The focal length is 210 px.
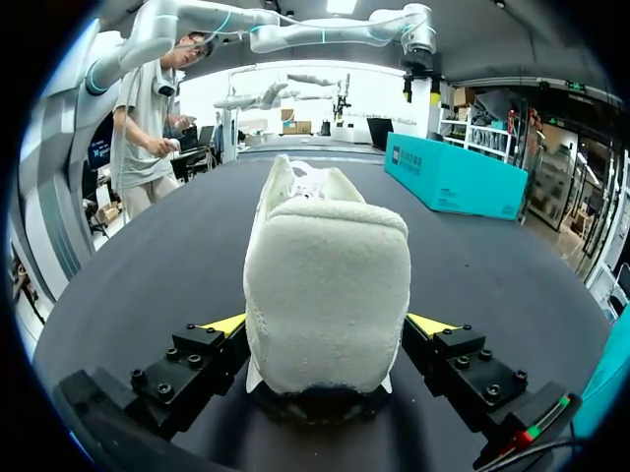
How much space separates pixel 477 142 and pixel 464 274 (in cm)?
385.1

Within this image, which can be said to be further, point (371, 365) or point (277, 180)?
point (277, 180)

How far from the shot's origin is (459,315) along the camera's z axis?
0.528 feet

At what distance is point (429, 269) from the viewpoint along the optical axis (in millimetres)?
220

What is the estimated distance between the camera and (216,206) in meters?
0.36

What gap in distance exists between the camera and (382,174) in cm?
62.1

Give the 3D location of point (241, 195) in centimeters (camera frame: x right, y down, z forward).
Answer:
(-19.1, -10.2, 41.0)

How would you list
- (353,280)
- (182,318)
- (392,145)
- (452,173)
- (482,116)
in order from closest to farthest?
(353,280), (182,318), (452,173), (392,145), (482,116)

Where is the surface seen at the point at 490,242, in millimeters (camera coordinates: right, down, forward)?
(282, 0, 285)

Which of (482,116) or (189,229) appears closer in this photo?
(189,229)

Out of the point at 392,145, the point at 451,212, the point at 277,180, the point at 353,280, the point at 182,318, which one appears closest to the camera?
the point at 353,280

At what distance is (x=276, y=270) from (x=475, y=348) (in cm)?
8.3

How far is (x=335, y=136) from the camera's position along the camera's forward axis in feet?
6.27

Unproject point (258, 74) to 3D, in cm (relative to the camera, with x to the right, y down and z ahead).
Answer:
(-72.0, -168.1, 146.5)

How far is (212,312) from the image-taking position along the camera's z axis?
0.504 ft

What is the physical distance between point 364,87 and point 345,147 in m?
3.41

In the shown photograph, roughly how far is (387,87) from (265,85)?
3292 millimetres

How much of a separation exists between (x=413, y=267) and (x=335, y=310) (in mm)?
194

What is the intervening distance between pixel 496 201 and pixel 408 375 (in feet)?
1.53

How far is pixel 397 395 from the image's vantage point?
0.340 feet

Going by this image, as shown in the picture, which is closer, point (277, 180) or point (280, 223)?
point (280, 223)

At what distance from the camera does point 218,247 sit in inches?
9.40

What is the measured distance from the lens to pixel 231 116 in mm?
1588
